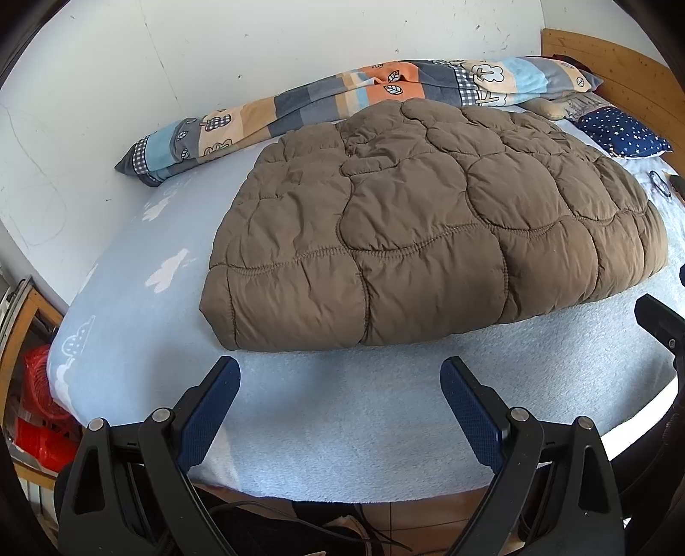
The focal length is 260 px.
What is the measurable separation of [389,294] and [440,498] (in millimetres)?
154

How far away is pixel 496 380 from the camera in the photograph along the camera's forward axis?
0.535ft

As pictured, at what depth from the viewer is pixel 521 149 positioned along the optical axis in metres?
0.195

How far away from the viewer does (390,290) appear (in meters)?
0.154

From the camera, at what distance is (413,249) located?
15.5 centimetres

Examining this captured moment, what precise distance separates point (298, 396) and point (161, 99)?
1.386 metres

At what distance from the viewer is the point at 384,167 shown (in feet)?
0.689

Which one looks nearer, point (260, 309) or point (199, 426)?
point (199, 426)

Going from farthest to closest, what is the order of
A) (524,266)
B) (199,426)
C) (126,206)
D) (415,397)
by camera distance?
(126,206) → (415,397) → (524,266) → (199,426)

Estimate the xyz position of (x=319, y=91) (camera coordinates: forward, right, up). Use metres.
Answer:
(0.629, -0.061, 0.577)

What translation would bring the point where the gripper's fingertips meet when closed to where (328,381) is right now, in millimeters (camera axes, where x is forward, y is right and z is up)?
(63, -9, -39)

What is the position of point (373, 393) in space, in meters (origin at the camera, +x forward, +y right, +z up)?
(0.181, 0.025, -0.079)

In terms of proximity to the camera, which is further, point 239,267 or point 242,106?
point 242,106

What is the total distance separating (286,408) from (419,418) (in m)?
0.102

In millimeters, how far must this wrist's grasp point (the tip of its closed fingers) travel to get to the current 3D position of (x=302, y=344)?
52

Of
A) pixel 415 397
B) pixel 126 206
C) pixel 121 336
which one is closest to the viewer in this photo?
pixel 415 397

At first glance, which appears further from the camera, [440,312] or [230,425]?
[230,425]

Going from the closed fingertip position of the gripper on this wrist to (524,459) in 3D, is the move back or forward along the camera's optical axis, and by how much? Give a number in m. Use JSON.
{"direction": "back", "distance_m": 0.087}

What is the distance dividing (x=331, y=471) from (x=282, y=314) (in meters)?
0.123

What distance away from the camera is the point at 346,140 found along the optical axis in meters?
0.289

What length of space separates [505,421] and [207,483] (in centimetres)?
24.7

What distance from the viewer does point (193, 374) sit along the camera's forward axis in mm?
229

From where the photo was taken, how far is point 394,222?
0.163 m

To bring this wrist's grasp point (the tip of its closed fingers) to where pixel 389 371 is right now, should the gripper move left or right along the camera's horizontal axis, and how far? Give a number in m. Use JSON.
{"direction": "right", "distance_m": 0.037}

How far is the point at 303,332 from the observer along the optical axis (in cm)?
16.9

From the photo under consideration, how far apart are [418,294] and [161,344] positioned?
0.297m

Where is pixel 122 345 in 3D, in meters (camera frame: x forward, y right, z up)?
(0.280, -0.319, -0.089)
